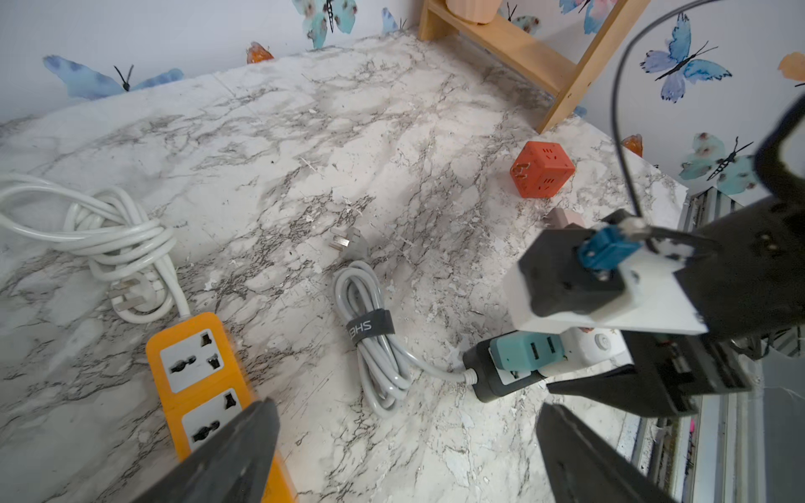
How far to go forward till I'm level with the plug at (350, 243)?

0.233 m

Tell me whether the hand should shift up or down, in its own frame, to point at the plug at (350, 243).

down

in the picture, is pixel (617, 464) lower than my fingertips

yes

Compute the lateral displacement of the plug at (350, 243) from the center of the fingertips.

0.064 m left

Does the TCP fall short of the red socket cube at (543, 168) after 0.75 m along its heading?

no

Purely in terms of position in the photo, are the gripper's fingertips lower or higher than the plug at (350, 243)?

lower

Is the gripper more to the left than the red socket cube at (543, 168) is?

yes

